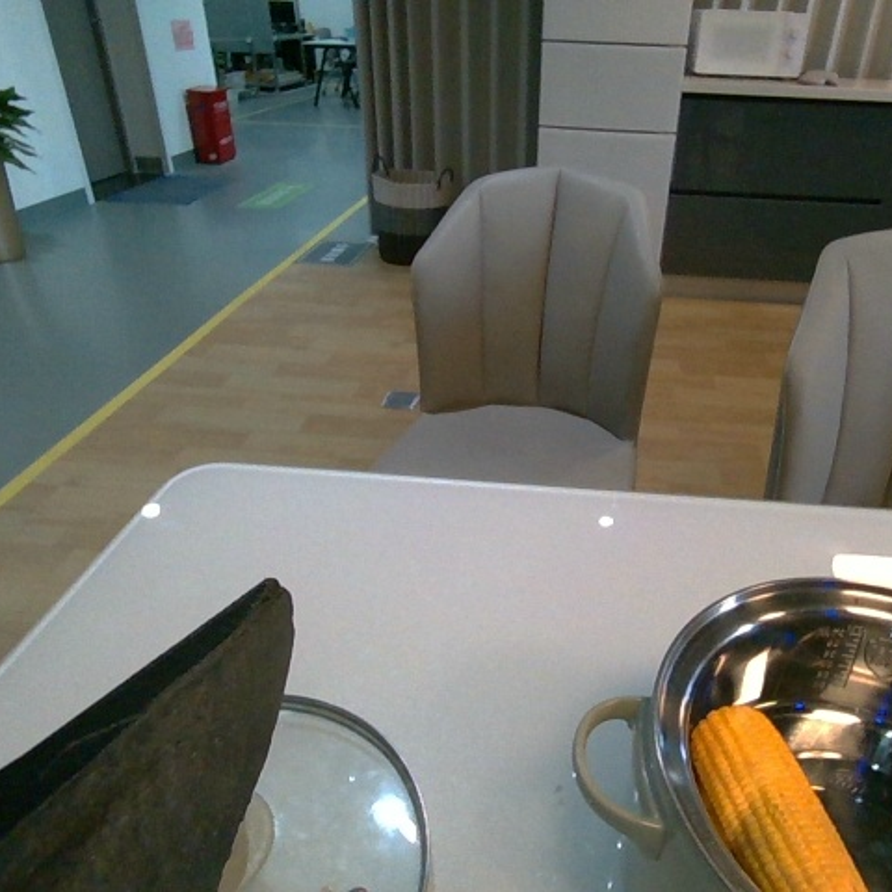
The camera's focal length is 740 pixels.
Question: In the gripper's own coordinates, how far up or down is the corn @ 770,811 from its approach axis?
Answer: The gripper's vertical error to the corn @ 770,811, expressed in its own frame, is 0.241 m down.

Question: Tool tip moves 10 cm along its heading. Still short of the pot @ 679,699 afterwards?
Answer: yes

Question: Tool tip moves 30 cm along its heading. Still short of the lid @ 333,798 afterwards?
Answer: no

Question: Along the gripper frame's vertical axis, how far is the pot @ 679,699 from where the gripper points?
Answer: The up/down move of the end effector in its own frame that lines it up with the pot @ 679,699 is 0.223 m down.

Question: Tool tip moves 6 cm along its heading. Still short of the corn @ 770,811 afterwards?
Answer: yes

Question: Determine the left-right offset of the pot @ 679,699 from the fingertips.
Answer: 0.069 m right to line up with the pot @ 679,699.

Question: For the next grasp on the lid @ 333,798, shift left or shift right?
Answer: From what I can see, left.

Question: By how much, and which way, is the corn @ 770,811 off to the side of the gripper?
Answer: About 0.104 m right, I think.

